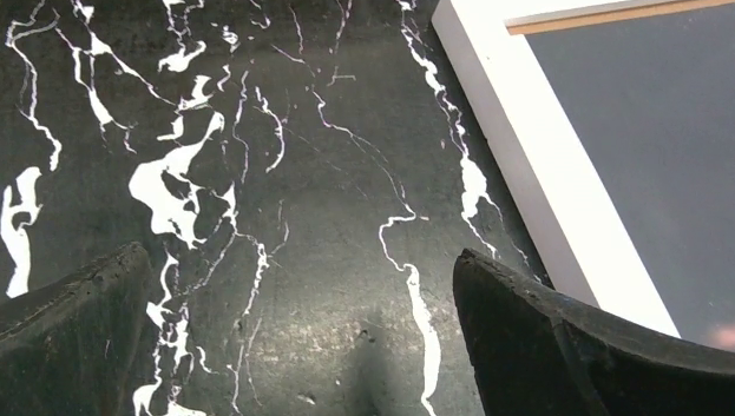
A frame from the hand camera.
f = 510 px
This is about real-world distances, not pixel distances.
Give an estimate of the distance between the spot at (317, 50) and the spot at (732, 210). 19.6 cm.
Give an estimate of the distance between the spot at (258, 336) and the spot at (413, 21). 16.5 cm.
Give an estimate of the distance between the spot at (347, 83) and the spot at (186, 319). 12.1 cm.
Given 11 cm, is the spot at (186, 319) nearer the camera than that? Nope.
